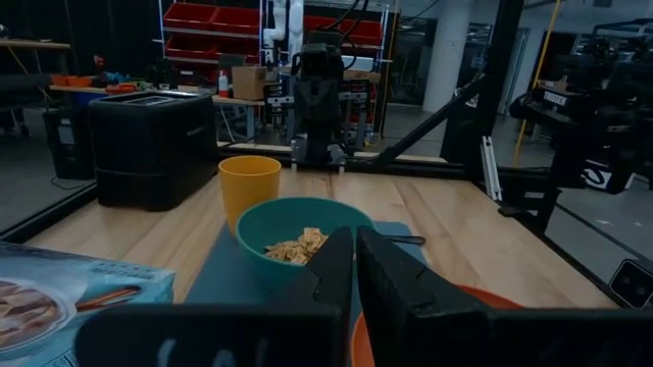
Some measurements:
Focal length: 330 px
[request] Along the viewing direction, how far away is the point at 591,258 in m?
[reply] 2.309
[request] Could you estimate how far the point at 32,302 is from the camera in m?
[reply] 0.232
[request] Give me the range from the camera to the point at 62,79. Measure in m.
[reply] 2.819
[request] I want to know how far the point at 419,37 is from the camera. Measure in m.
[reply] 4.879
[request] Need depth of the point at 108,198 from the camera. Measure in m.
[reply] 0.524
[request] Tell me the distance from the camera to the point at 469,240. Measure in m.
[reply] 0.514
